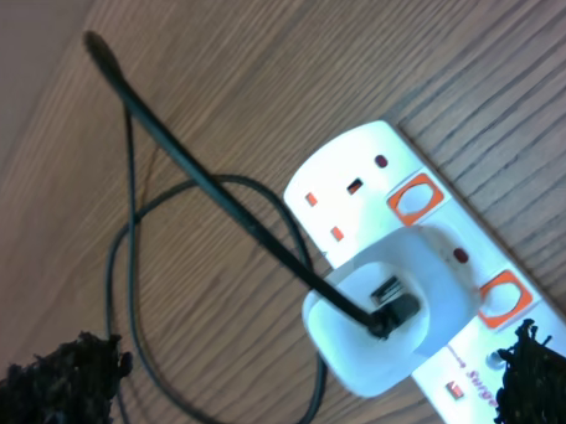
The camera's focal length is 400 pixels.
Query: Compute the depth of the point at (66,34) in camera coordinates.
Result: The camera is 35.9 cm from the point at (66,34).
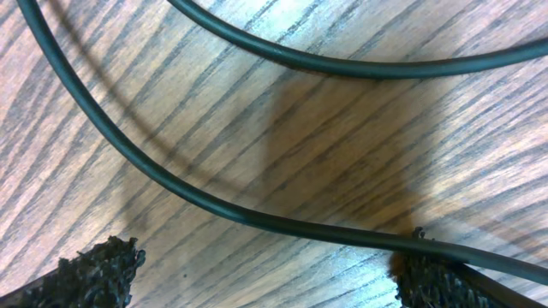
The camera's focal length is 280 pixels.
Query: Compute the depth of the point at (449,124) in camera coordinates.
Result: The camera is 8.6 cm from the point at (449,124).
